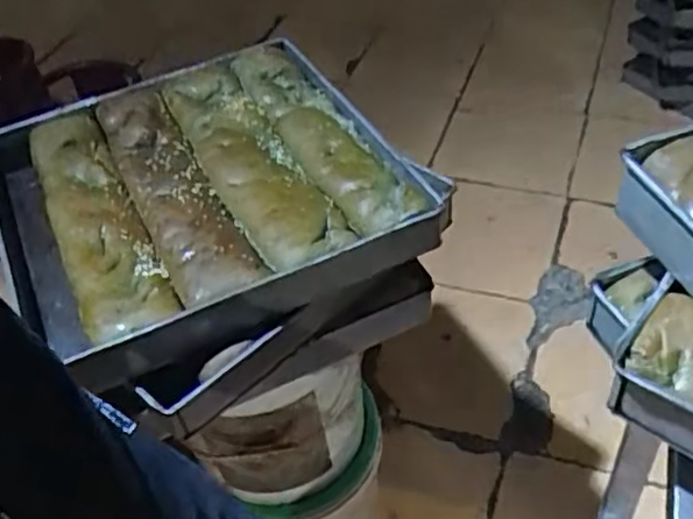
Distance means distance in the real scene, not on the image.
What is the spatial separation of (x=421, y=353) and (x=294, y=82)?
37.92 inches

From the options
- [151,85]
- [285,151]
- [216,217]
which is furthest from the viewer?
[151,85]

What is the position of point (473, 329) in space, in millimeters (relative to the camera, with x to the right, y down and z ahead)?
(330, 183, 1909)

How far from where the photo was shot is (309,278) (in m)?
0.715

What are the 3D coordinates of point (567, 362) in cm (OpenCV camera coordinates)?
(48.9, 22.8, 161.8)

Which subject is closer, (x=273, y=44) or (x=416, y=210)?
(x=416, y=210)

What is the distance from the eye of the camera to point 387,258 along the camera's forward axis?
73.9 centimetres

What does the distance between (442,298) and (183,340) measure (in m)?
1.294

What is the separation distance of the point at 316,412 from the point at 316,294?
0.267 metres

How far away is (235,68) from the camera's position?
3.245 feet

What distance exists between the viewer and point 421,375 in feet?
5.782

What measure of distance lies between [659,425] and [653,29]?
220.7 cm

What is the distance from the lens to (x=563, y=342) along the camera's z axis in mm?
1668

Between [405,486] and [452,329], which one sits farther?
[452,329]

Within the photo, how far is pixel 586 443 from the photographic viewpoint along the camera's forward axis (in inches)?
60.96

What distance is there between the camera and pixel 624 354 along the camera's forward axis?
19.53 inches

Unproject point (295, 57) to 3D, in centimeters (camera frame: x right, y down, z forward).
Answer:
(-7.0, -27.7, 101.1)

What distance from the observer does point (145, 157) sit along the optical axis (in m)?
0.885

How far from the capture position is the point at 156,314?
2.206 ft

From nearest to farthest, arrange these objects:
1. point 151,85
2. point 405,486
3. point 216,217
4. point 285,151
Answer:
point 216,217, point 285,151, point 151,85, point 405,486

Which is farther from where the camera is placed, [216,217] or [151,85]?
[151,85]

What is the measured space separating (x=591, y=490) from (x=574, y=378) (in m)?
0.229

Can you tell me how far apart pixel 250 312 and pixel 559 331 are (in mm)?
1150
